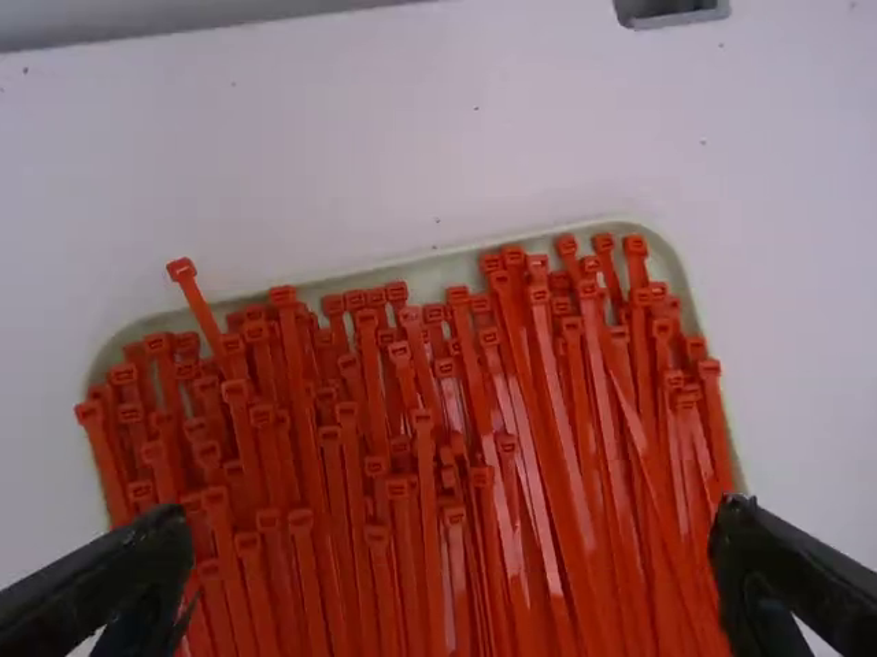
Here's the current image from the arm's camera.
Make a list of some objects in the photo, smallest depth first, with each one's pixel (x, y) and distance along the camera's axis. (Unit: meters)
- red cable tie: [208, 571]; 0.201 m
- red cable tie: [91, 416]; 0.202 m
- red cable tie: [215, 500]; 0.202 m
- red cable tie: [247, 545]; 0.203 m
- red cable tie: [284, 574]; 0.204 m
- red cable tie: [235, 392]; 0.205 m
- red cable tie: [262, 416]; 0.207 m
- red cable tie: [302, 522]; 0.207 m
- red cable tie: [182, 271]; 0.211 m
- red cable tie: [255, 333]; 0.213 m
- red cable tie: [207, 389]; 0.213 m
- red cable tie: [158, 346]; 0.213 m
- red cable tie: [377, 537]; 0.214 m
- red cable tie: [134, 353]; 0.214 m
- red cable tie: [398, 486]; 0.215 m
- red cable tie: [329, 437]; 0.216 m
- red cable tie: [346, 412]; 0.219 m
- red cable tie: [366, 322]; 0.229 m
- red cable tie: [709, 370]; 0.241 m
- red cable tie: [603, 244]; 0.251 m

